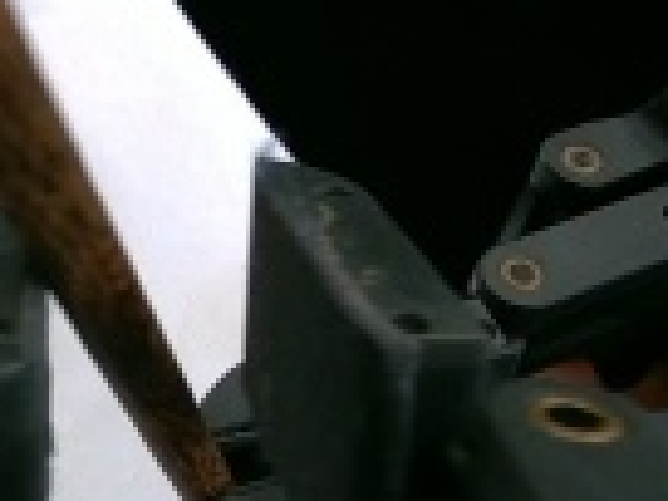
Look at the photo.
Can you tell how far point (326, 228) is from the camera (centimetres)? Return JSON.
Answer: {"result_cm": 9.1}
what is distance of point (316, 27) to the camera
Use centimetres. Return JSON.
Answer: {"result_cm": 115.9}
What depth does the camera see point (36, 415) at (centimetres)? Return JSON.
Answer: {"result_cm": 7.3}
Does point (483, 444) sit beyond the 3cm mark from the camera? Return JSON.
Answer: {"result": true}
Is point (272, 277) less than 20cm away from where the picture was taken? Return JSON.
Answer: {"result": true}
